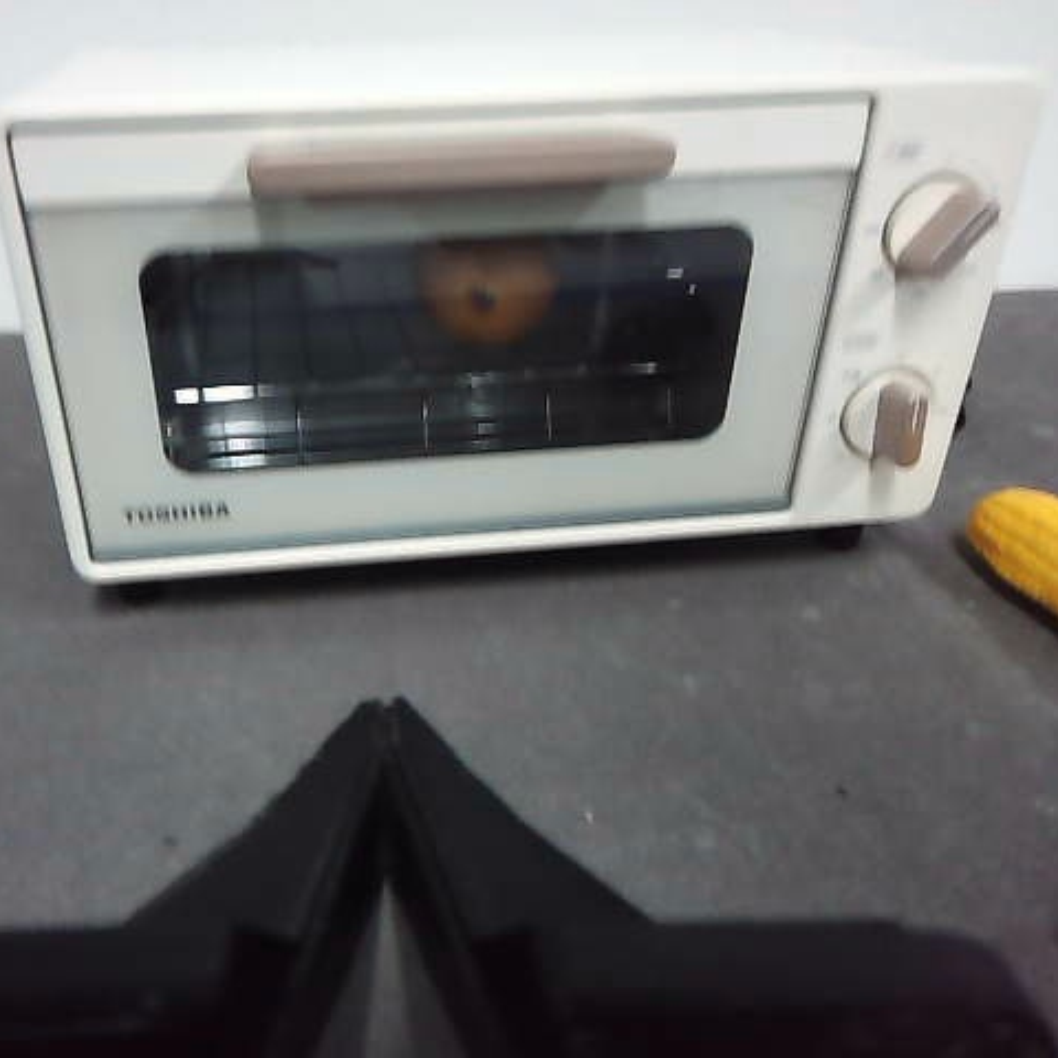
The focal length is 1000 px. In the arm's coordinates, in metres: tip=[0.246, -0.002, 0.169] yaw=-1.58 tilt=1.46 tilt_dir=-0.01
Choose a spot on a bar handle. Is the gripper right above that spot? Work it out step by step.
Bar handle: at (459, 162)
Where the gripper would land: below the picture
Error right in the picture ≈ 0.024 m
Error up in the picture ≈ 0.235 m
Picture right, in the arm's axes = (cos(yaw), sin(yaw)) = (cos(-1.58), sin(-1.58)) = (-0.009, -1.000)
Picture up, in the arm's axes = (-sin(yaw), cos(yaw)) = (1.000, -0.009)
Move = error right * picture right + error up * picture up = 0.024 * (-0.009, -1.000) + 0.235 * (1.000, -0.009) = (0.235, -0.026) m
Target = tip + move = (0.246, -0.002) + (0.235, -0.026) = (0.481, -0.028) m
Length of the move = sqrt(0.235^2 + (-0.026)^2) = 0.236 m
Lined up (within 0.02 m)? 0.236 >= 0.02, so no
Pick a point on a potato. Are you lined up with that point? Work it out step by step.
Potato: at (488, 289)
Where the gripper would land: below the picture
Error right in the picture ≈ 0.038 m
Error up in the picture ≈ 0.266 m
Picture right, in the arm's axes = (cos(yaw), sin(yaw)) = (cos(-1.58), sin(-1.58)) = (-0.009, -1.000)
Picture up, in the arm's axes = (-sin(yaw), cos(yaw)) = (1.000, -0.009)
Move = error right * picture right + error up * picture up = 0.038 * (-0.009, -1.000) + 0.266 * (1.000, -0.009) = (0.266, -0.040) m
Target = tip + move = (0.246, -0.002) + (0.266, -0.040) = (0.512, -0.042) m
Length of the move = sqrt(0.266^2 + (-0.040)^2) = 0.269 m
Lined up (within 0.02 m)? 0.269 >= 0.02, so no
